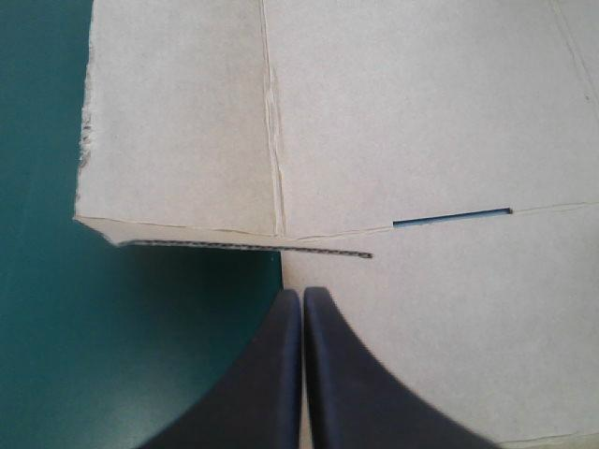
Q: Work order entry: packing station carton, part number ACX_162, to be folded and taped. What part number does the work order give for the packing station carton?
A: The part number for the carton is ACX_162.
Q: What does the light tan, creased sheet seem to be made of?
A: Cardboard
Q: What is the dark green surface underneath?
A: The dark green surface is under the cardboard.
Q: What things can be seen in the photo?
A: Flattened cardboard, a dark green surface and a dark gripper
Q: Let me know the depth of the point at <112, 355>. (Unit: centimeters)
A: 23.4
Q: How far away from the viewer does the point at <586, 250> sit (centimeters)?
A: 23.1
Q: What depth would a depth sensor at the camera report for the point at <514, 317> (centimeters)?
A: 22.4
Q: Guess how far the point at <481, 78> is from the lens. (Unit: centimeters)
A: 27.0
